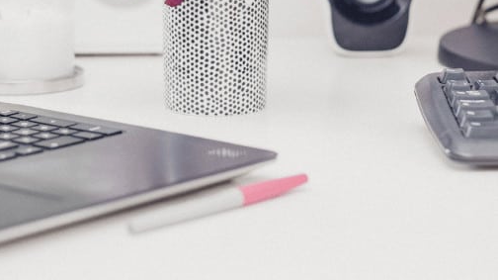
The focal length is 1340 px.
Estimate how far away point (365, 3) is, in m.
1.525
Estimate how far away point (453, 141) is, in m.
1.016
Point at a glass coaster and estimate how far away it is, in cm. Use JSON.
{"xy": [37, 85], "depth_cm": 132.5}
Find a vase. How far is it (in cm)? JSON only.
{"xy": [216, 51], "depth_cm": 120.3}
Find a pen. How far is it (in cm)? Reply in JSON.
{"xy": [215, 202], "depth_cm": 92.0}
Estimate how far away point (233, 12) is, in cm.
119.8
